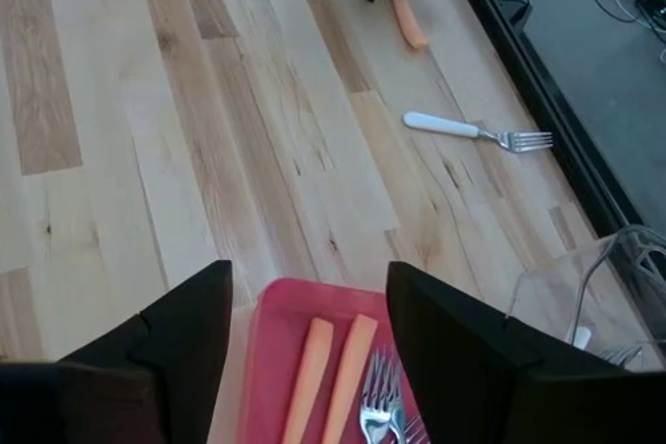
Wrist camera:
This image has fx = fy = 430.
Q1. What's the gripper-frame vertical offset between the gripper's line and the red bin at x=287, y=310 (cm)?
A1. 14.5 cm down

